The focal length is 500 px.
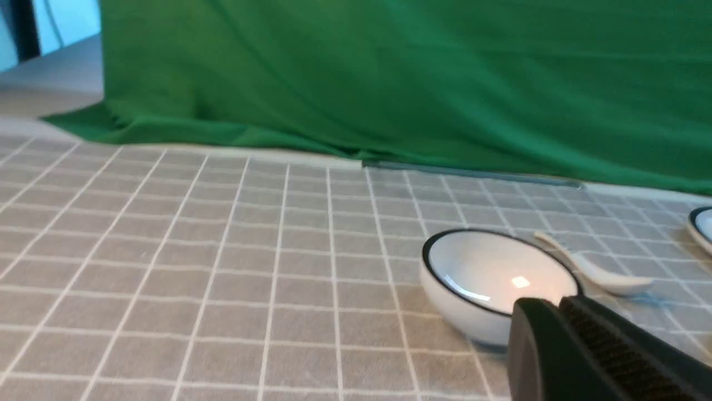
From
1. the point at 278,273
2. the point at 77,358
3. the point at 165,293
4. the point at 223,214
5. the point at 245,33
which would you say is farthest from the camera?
the point at 245,33

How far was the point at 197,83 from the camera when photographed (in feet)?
2.016

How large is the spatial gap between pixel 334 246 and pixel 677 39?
51.1cm

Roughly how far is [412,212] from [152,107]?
342 millimetres

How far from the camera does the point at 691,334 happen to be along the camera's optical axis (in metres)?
0.408

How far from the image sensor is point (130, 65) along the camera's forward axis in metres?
0.602

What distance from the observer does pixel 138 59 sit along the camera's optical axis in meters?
0.600

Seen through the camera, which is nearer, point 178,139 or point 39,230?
point 39,230

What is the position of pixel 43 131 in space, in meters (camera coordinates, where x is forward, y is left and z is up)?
(0.583, 0.363, 0.087)

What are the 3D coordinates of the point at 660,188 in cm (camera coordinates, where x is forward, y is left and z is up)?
(69.4, -41.6, 2.5)

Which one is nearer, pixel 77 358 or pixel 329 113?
pixel 77 358

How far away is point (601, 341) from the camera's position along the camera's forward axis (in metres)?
0.096

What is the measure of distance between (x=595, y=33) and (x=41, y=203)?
2.056 ft

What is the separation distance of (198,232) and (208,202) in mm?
58

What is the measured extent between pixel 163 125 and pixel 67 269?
264 mm

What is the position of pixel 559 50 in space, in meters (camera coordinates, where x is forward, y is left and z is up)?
(0.618, -0.246, 0.191)

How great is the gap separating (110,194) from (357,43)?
0.322m

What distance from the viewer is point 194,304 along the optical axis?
0.355 meters

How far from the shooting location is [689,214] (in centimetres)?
57.9

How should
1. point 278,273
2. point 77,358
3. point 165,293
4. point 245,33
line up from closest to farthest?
point 77,358
point 165,293
point 278,273
point 245,33

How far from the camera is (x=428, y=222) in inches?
20.40

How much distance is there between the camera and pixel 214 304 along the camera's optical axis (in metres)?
0.359

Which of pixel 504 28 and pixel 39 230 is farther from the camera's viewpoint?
pixel 504 28
